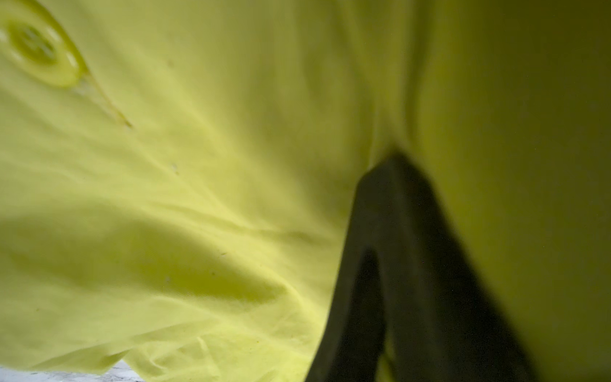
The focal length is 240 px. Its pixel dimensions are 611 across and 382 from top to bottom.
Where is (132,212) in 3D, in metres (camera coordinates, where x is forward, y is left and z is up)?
(0.092, 0.067, -0.008)

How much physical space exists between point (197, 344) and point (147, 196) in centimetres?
11.0

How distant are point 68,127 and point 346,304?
0.295 feet

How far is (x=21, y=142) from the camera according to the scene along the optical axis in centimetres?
6.6

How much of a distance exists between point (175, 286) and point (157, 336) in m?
0.050

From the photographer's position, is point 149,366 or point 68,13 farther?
point 149,366

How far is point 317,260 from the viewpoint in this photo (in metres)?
0.100

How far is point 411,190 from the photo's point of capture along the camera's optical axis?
67mm

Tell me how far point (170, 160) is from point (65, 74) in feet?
0.101

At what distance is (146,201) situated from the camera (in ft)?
0.288

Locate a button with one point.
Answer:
(35, 46)

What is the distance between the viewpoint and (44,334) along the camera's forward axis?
0.102m

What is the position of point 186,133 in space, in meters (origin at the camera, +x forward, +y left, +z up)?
(0.072, 0.036, 0.016)

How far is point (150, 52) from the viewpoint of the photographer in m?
0.059

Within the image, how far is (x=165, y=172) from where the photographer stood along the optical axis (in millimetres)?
79

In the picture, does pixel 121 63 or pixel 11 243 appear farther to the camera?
pixel 11 243

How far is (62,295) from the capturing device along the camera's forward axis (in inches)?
3.78

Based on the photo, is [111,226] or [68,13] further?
[111,226]
